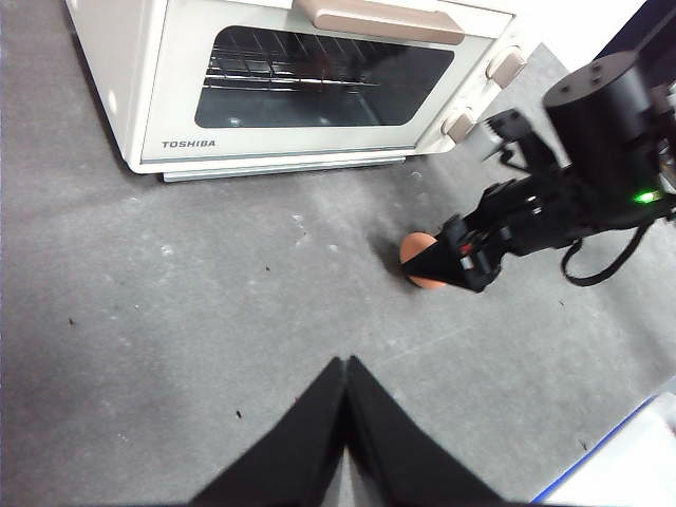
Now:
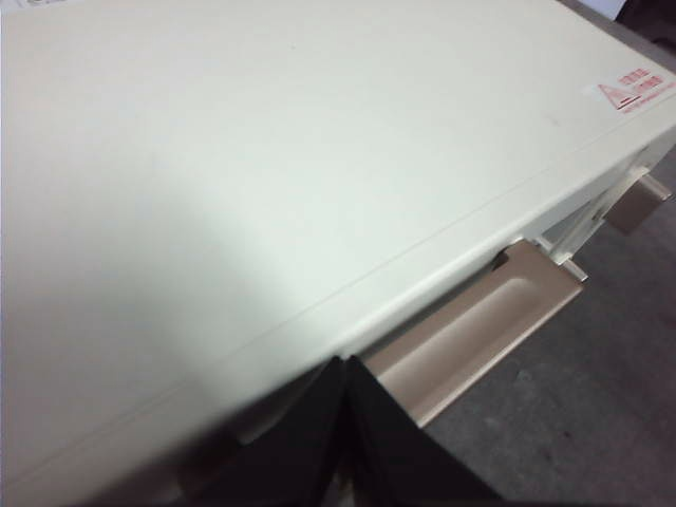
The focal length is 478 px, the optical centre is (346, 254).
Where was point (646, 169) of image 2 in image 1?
[516, 47]
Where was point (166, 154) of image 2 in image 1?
out of view
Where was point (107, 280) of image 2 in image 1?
out of view
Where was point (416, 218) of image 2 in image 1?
out of view
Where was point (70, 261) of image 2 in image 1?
out of view
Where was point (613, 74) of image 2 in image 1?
out of view
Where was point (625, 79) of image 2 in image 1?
out of view
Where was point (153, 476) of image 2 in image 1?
out of view
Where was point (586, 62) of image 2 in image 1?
out of view
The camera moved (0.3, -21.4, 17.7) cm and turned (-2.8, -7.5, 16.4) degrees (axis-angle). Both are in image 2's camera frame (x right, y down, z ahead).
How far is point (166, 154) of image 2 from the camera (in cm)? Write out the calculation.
Same point in image 1: out of view, so can't triangulate
Depth by eye ≈ 15.0 cm
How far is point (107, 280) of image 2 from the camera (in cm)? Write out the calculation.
Same point in image 1: out of view, so can't triangulate
Depth by eye ≈ 12.3 cm
